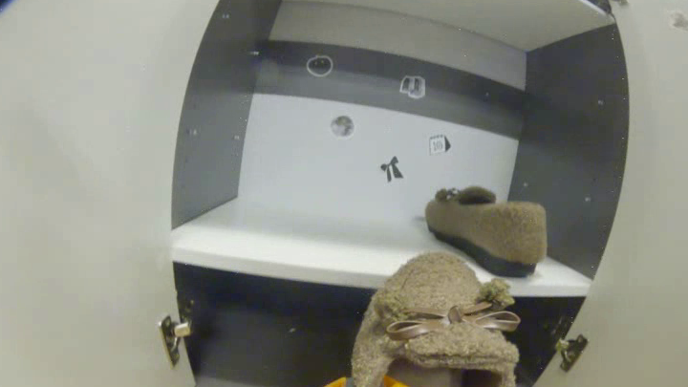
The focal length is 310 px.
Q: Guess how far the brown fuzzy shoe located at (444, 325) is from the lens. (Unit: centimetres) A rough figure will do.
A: 13 centimetres.
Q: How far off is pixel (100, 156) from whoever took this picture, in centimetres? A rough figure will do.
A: 15 centimetres.
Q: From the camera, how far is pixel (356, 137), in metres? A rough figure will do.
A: 0.54 metres.
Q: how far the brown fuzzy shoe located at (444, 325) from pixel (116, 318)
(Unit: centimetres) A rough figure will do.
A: 23 centimetres.
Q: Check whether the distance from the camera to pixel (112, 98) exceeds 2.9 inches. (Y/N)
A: Y.
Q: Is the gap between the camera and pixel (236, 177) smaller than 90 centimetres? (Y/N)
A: Y.
